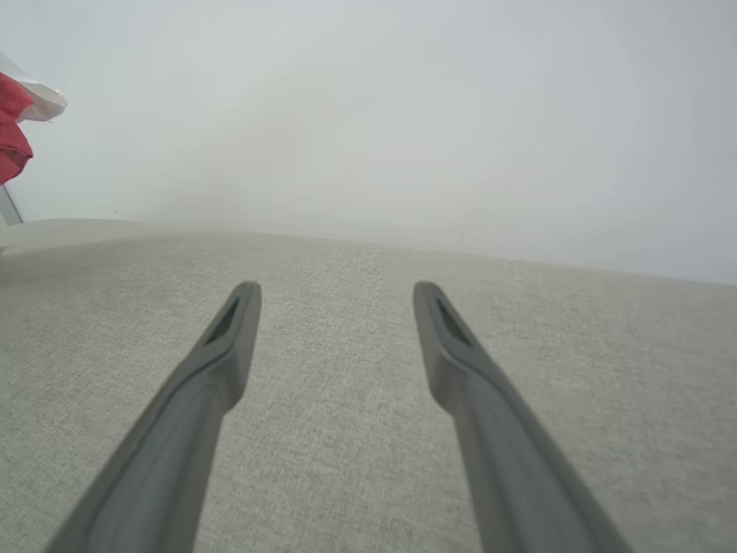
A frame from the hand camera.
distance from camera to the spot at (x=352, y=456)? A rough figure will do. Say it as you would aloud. Seventeen centimetres
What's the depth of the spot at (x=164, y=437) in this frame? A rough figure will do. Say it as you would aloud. Six centimetres
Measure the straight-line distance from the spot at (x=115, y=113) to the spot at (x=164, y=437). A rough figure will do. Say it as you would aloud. Seventy-one centimetres
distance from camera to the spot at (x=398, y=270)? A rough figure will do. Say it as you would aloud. Thirty-three centimetres
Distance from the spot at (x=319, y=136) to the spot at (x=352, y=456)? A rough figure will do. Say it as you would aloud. Forty-three centimetres
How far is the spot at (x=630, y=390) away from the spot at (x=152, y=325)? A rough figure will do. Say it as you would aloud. Twenty-nine centimetres
